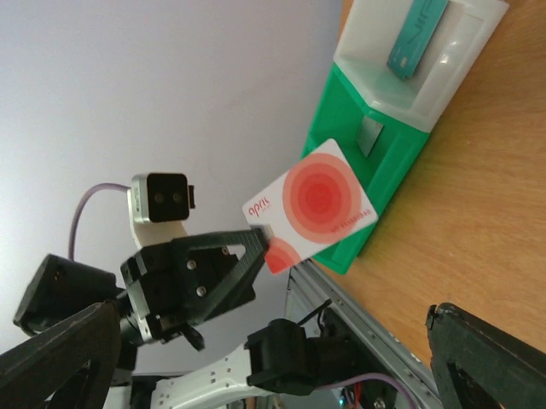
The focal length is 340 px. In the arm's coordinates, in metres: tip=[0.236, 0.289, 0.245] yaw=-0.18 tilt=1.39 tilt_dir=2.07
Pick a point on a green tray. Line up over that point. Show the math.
Green tray: at (342, 110)
Spot straight below the gripper: right of the picture
Error right in the picture ≈ -0.254 m
Error up in the picture ≈ 0.315 m
Picture right, in the arm's axes = (cos(yaw), sin(yaw)) = (cos(-0.18), sin(-0.18)) = (0.984, -0.179)
Picture up, in the arm's axes = (-sin(yaw), cos(yaw)) = (0.179, 0.984)
Move = error right × picture right + error up × picture up = -0.254 × (0.984, -0.179) + 0.315 × (0.179, 0.984) = (-0.194, 0.355) m
New position = tip + move = (0.236, 0.289) + (-0.194, 0.355) = (0.042, 0.644) m
Distance to move = √((-0.194)² + 0.355²) = 0.405 m
Lined up before moving (within 0.02 m)? 0.405 ≥ 0.02, so no
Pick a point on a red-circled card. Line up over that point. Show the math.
Red-circled card: at (317, 204)
Spot straight below the gripper: right of the picture
Error right in the picture ≈ -0.073 m
Error up in the picture ≈ 0.073 m
Picture right, in the arm's axes = (cos(yaw), sin(yaw)) = (cos(-0.18), sin(-0.18)) = (0.984, -0.179)
Picture up, in the arm's axes = (-sin(yaw), cos(yaw)) = (0.179, 0.984)
Move = error right × picture right + error up × picture up = -0.073 × (0.984, -0.179) + 0.073 × (0.179, 0.984) = (-0.059, 0.085) m
New position = tip + move = (0.236, 0.289) + (-0.059, 0.085) = (0.177, 0.374) m
Distance to move = √((-0.059)² + 0.085²) = 0.103 m
Lined up before moving (within 0.02 m)? 0.103 ≥ 0.02, so no
